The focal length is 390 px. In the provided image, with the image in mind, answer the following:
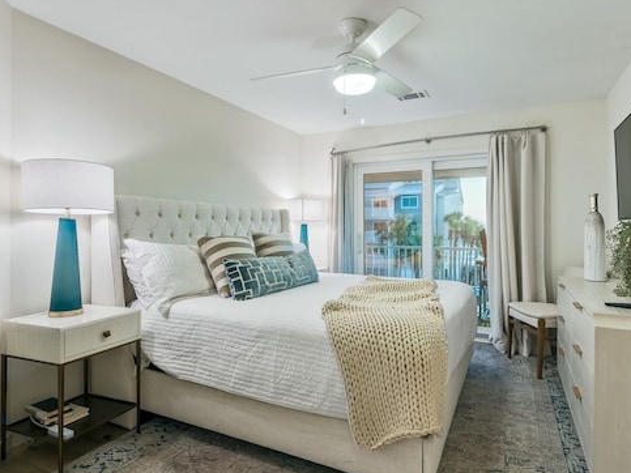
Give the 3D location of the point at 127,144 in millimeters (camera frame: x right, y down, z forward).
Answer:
(-1366, -669, 2900)

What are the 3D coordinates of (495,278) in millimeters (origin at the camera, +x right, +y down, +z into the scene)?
(1847, 436, 3987)

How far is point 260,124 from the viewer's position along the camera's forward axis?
14.5 ft

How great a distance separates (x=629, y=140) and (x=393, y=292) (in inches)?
68.4

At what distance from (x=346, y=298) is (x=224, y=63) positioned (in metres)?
1.97

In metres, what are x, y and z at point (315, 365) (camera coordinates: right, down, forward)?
(0.00, 0.59, 1.79)

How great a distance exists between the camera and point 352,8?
7.20 feet

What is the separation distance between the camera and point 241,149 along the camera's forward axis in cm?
411

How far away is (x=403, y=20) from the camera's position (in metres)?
2.01

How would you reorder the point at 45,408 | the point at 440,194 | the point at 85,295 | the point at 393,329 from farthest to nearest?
the point at 440,194, the point at 85,295, the point at 45,408, the point at 393,329

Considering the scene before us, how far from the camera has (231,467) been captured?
197cm

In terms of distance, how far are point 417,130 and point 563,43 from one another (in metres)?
1.96

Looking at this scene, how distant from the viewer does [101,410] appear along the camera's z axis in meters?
2.26

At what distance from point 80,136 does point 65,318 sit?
3.89 feet

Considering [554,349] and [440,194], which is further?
[440,194]

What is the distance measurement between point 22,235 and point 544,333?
3.74 m

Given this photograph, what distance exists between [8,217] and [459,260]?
13.3ft

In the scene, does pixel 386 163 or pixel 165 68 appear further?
pixel 386 163

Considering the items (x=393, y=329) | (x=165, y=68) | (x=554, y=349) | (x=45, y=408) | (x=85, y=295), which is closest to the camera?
(x=393, y=329)

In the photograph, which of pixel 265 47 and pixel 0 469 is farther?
pixel 265 47

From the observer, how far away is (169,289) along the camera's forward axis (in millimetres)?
2427

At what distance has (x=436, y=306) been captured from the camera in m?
2.04

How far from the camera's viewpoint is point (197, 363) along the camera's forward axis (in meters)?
2.13
